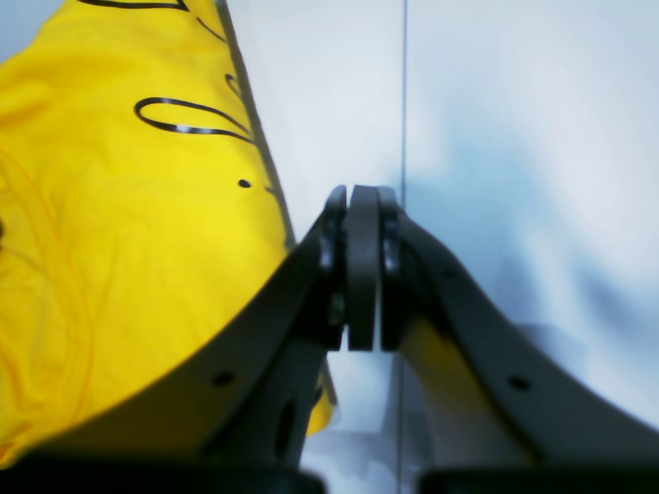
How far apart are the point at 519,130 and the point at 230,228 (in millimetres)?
150

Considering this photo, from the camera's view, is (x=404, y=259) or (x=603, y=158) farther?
(x=603, y=158)

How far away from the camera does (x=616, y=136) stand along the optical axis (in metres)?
0.138

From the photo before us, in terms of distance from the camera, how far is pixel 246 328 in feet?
0.232

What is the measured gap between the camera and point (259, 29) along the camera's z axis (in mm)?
206

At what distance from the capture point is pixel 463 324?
0.220 ft

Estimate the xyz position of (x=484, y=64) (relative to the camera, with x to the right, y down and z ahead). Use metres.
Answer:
(0.068, -0.080, 0.159)

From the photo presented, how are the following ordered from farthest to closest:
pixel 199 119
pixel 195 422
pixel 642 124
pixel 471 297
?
pixel 199 119
pixel 642 124
pixel 471 297
pixel 195 422

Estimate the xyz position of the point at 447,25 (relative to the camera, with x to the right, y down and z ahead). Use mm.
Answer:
(53, -100, 165)

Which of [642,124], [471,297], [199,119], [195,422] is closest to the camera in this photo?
[195,422]

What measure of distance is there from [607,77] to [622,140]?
2.6cm

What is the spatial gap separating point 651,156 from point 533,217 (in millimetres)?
49

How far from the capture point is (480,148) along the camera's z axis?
160 mm

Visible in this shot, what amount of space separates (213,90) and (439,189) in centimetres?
13.5

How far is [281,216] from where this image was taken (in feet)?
0.662

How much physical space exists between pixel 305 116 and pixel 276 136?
1.9 centimetres

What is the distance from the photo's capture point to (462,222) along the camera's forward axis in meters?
0.164

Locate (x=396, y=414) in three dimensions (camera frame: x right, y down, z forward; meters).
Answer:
(0.033, 0.081, 0.179)

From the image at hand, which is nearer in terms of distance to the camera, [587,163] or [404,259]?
[404,259]

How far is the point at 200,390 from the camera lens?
5.8 centimetres

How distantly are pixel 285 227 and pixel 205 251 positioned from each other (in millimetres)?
48

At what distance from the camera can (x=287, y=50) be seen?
7.83 inches

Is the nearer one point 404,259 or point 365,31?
point 404,259
